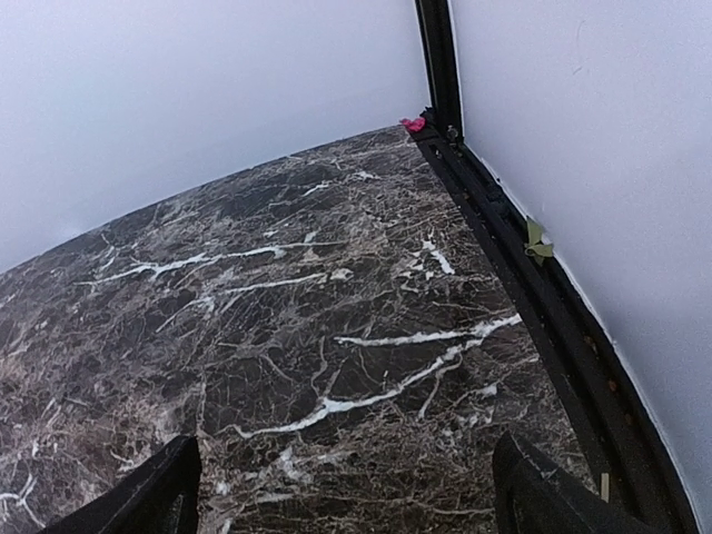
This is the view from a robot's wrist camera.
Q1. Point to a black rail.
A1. 522,279

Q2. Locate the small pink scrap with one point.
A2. 412,126

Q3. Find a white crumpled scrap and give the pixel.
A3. Can't see any white crumpled scrap.

